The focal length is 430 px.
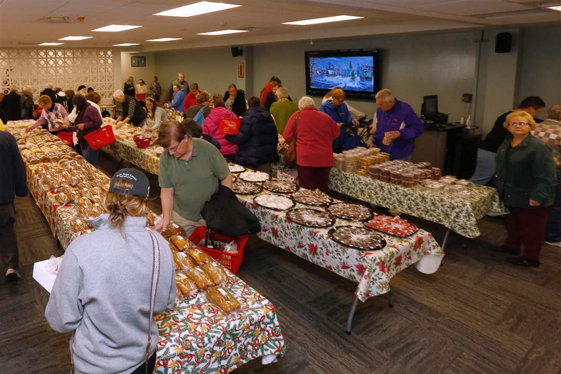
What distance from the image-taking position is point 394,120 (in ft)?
16.4

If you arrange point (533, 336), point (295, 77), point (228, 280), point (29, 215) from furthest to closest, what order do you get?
1. point (295, 77)
2. point (29, 215)
3. point (533, 336)
4. point (228, 280)

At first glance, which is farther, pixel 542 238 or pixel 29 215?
pixel 29 215

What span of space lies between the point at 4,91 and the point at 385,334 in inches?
473

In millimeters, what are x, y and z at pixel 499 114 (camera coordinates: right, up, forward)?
(3496, 1154, 6918)

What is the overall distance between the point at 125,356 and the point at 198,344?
0.40 metres

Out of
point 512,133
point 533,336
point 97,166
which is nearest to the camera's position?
point 533,336

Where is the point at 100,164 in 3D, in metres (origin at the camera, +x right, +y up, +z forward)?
(-3.24, 0.40, 7.81)

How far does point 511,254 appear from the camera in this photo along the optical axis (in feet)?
14.1

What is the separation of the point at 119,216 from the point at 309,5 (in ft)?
10.4

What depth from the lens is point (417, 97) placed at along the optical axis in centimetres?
821

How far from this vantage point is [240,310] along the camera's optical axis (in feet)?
7.13

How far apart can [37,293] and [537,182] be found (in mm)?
4239

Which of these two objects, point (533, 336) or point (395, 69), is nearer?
point (533, 336)

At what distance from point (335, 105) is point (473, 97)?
295 centimetres

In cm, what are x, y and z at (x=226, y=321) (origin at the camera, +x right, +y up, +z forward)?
(-26, -65, 209)

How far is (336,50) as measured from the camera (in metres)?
9.38

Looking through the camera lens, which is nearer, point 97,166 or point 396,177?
point 396,177

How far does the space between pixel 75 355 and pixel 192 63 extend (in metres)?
14.3

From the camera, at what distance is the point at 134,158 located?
621 cm

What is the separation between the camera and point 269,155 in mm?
5402

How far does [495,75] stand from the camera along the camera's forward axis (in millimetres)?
6914

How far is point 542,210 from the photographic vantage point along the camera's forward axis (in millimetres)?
3812
